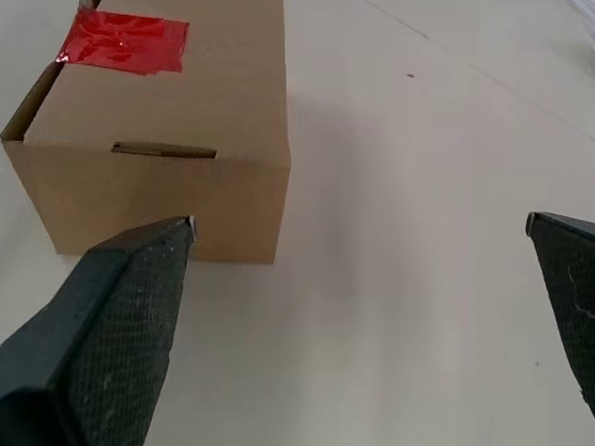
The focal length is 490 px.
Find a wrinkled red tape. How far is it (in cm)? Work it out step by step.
Position in the image: (143, 46)
Edges: (69, 33), (183, 51)
Apparent size = sqrt((183 - 69)^2 + (51 - 33)^2) = 115 px
Physical size: about 4.2 cm
Distance = focal length * physical size / apparent size = 490 * 4.2 / 115 = 17.9 cm
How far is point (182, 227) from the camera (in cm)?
9.5
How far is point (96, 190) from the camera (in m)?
0.16
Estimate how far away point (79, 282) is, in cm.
6.7
